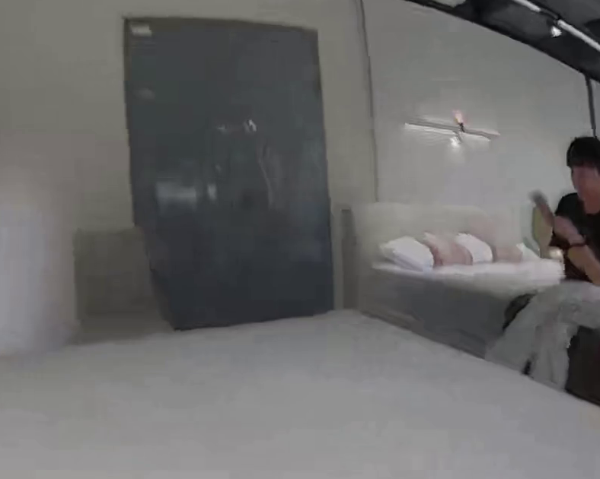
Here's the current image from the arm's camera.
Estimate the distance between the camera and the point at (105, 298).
About 6.1ft.
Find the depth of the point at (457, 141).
12.6ft or so.
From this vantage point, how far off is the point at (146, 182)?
Roughly 8.9ft.
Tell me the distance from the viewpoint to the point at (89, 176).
About 8.4ft.
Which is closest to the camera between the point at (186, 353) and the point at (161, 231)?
Closer: the point at (186, 353)
